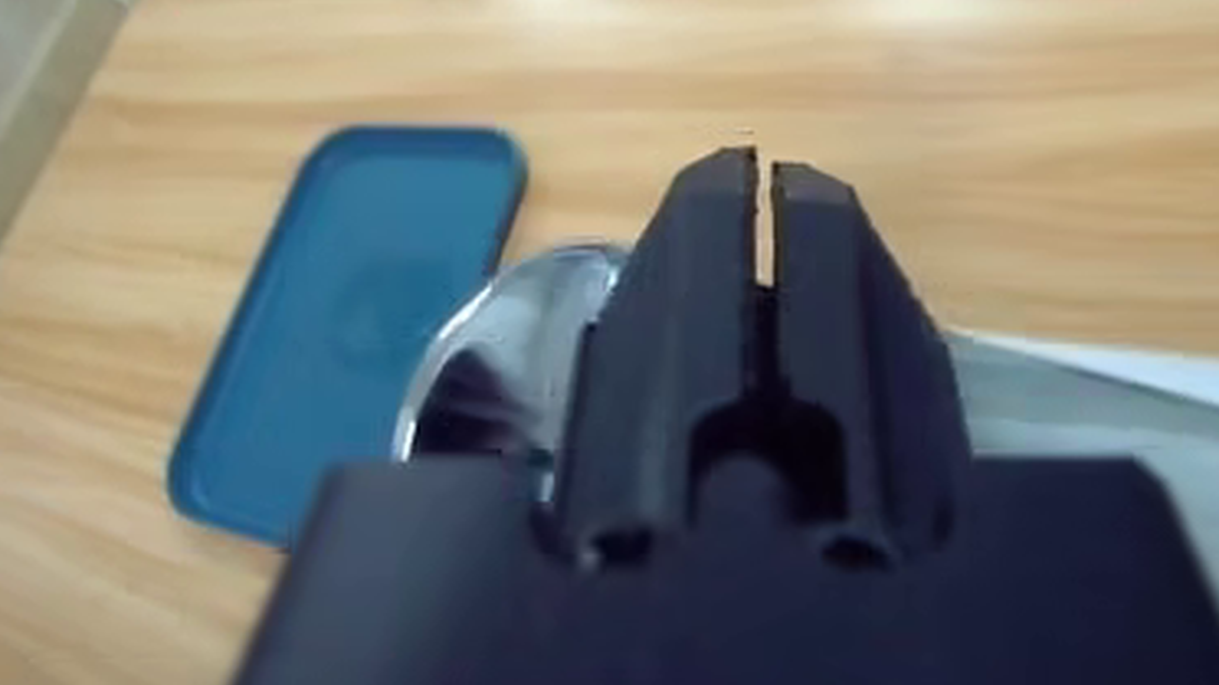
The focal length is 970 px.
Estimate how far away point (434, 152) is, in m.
0.556
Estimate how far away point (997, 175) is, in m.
0.414
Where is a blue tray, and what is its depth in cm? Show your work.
Position in the image: (388, 237)
Edges: (250, 536), (438, 128)
Size in pixels = √((438 − 250)² + (536 − 128)²) = 449 px
Real size ≈ 23.5 cm
Distance = focal length × real size / size in pixels = 970 × 23.5 / 449 = 50.8 cm
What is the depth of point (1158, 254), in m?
0.373
